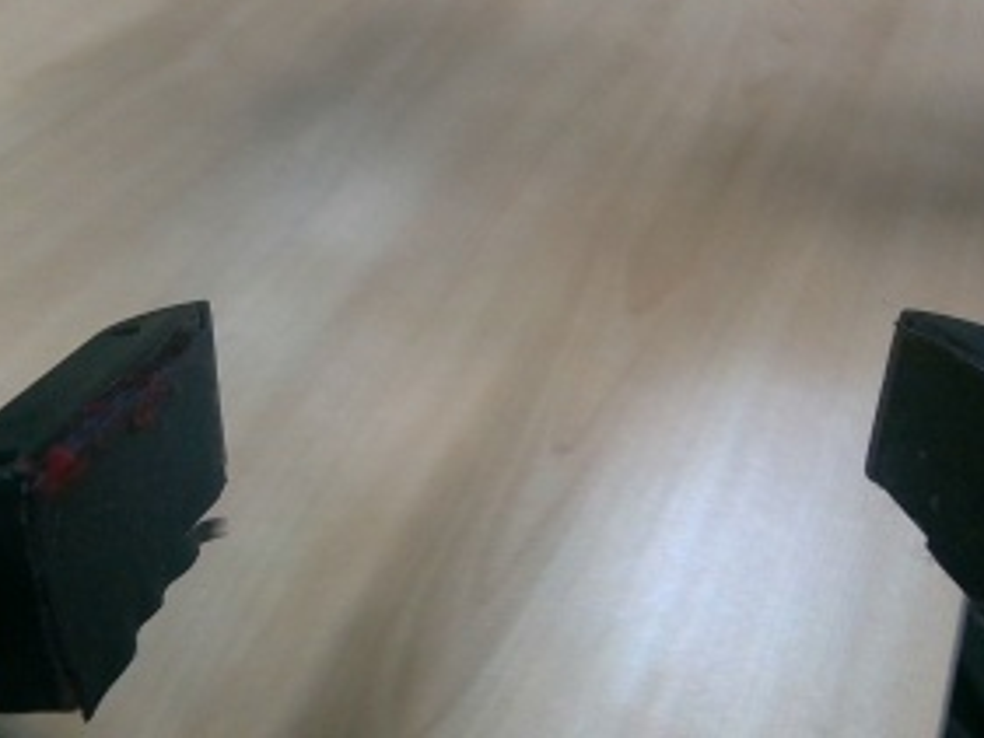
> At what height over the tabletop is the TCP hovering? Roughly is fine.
0.11 m
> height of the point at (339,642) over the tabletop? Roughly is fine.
0.00 m
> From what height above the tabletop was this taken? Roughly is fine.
0.21 m
